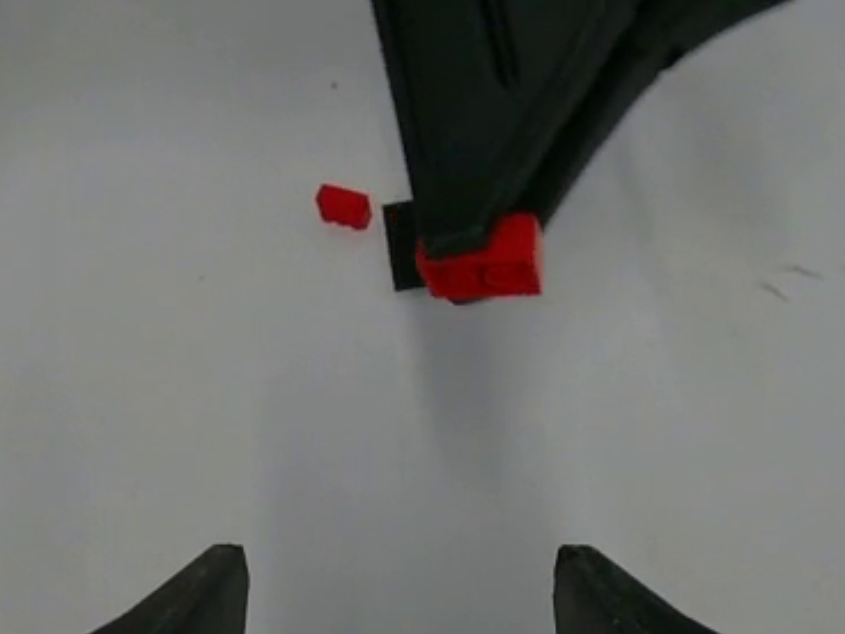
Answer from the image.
1. What's the horizontal offset of the small red lego @ 343,205 from the tool tip in this view? Give it in centimetres. Reply in plain English.
The lateral offset of the small red lego @ 343,205 from the gripper fingertips is 2.8 cm to the left.
2. how far is the small red lego @ 343,205 in front of gripper along the direction its pointing
Give it in centimetres. Reply in plain English.
In the pointing direction, the distance still to close between the jaws and the small red lego @ 343,205 is 28.1 cm.
